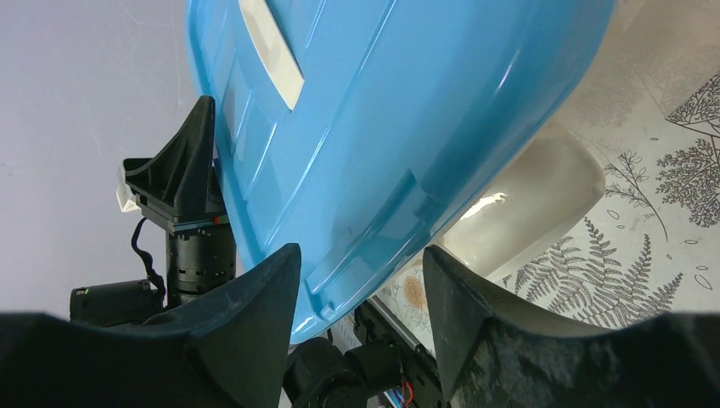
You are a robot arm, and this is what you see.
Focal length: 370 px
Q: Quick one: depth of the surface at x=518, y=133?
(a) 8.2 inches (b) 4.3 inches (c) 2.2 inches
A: b
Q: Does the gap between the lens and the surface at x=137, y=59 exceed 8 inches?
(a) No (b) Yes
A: b
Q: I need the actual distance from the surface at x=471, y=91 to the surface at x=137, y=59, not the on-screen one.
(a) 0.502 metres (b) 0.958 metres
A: a
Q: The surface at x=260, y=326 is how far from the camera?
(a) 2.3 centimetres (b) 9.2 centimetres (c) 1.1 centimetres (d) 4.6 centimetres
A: b
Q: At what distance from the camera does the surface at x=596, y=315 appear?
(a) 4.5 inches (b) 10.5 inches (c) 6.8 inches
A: b
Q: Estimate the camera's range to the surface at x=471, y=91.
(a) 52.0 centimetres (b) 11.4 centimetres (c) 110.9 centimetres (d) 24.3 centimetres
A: b
